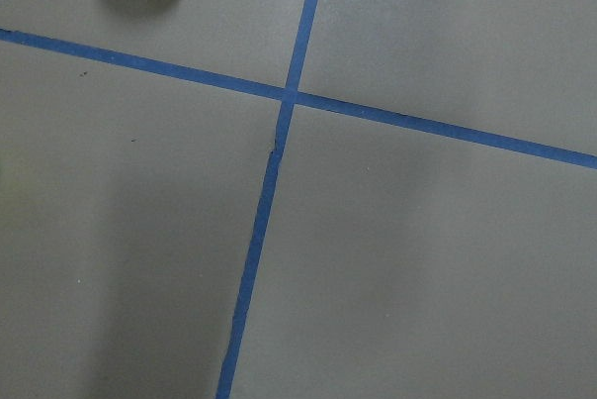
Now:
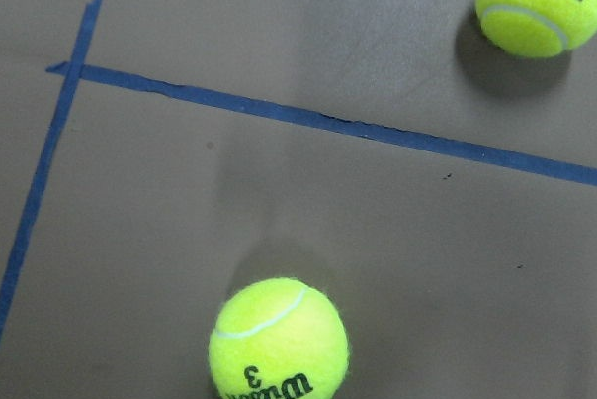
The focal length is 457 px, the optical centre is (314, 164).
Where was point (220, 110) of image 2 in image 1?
out of view
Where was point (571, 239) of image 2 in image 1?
[174, 119]
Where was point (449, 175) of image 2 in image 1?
[85, 73]
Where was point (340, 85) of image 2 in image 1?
[4, 3]
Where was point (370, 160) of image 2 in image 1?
[25, 62]
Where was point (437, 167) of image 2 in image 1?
[76, 67]
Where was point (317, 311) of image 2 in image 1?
out of view
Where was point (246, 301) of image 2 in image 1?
out of view
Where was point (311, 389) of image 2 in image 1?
out of view
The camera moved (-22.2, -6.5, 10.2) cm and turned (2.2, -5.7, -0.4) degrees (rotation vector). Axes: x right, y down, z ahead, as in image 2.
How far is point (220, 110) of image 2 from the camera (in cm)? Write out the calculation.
In image 1: out of view, so can't triangulate
Depth: about 28.6 cm
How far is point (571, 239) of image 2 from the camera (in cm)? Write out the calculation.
In image 1: (174, 119)
Lens distortion: small
Without the rotation = (174, 119) rotated by (-2.2, 5.7, 0.4) degrees = (223, 137)
Disparity in x = 223 - 571 = -348 px
Pixels from centre = 223 - 314 = -91 px
Depth = (focal length * move right - pixels from centre * move ahead) / disparity = (457 * (-22.2) - (-91) * 10.2) / (-348) = (-10145.4 - (-928.2)) / (-348) = -9217.2 / (-348) = 26.5 cm
